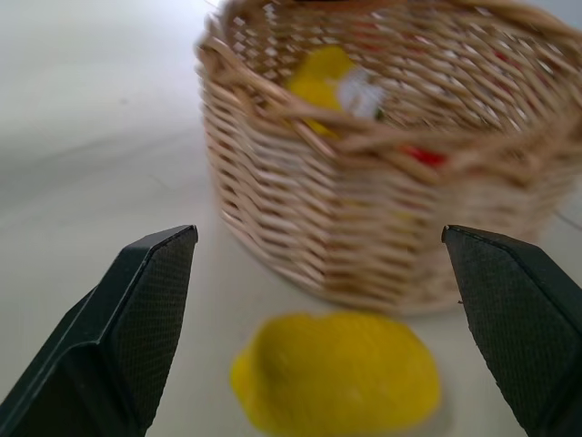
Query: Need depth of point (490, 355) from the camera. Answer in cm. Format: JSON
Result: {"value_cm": 7.9}
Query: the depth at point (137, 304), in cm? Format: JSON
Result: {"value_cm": 6.5}
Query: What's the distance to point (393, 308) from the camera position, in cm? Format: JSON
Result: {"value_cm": 16.3}
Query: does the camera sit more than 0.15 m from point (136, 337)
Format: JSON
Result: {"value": false}
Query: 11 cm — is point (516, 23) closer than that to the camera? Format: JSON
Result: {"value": false}
